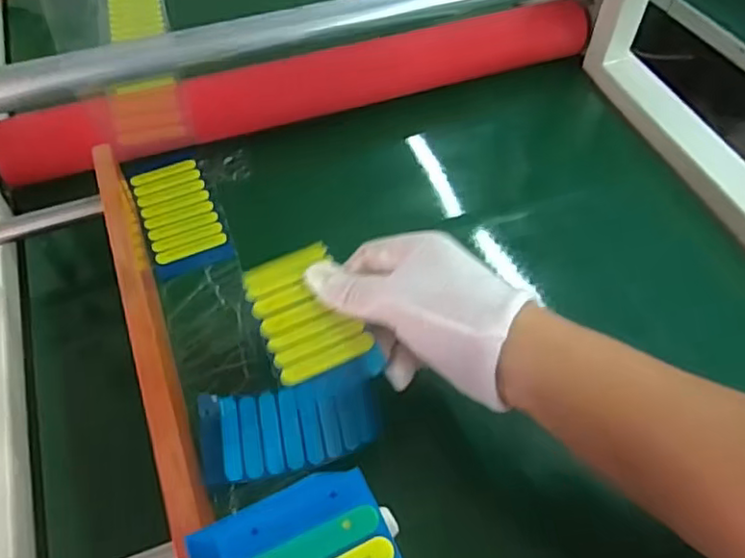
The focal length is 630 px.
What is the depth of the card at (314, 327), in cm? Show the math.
Endpoints: (282, 256), (332, 369)
Physical size: about 6.9 cm
Apparent size = sqrt((332 - 282)^2 + (369 - 256)^2) = 124 px
Depth = focal length * physical size / apparent size = 630 * 6.9 / 124 = 35.1 cm
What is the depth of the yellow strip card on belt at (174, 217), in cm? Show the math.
Endpoints: (159, 158), (196, 270)
Physical size: about 8.9 cm
Apparent size = sqrt((196 - 159)^2 + (270 - 158)^2) = 118 px
Depth = focal length * physical size / apparent size = 630 * 8.9 / 118 = 47.5 cm
